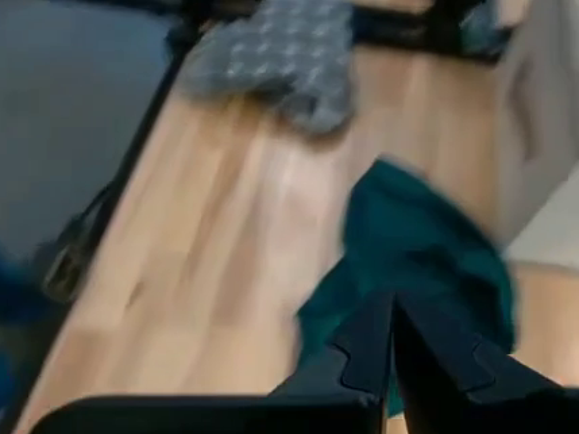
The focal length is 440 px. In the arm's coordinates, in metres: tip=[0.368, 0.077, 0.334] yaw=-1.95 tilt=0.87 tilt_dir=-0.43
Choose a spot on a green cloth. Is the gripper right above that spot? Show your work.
Green cloth: pixel (420, 250)
Spot straight below the gripper: (342, 429)
Offset right in the image ~ 0.077 m
Offset up in the image ~ 0.169 m
Image right, in the arm's axes = (cos(yaw), sin(yaw)) = (cos(-1.95), sin(-1.95)) = (-0.370, -0.929)
Image up, in the arm's axes = (-sin(yaw), cos(yaw)) = (0.929, -0.370)
Move = offset right * image right + offset up * image up = 0.077 * (-0.370, -0.929) + 0.169 * (0.929, -0.370) = (0.129, -0.134) m
Target = tip + move = (0.368, 0.077) + (0.129, -0.134) = (0.497, -0.057) m
Distance to move = sqrt(0.129**2 + (-0.134)**2) = 0.186 m
Lined up (within 0.02 m)? 0.186 >= 0.02, so no
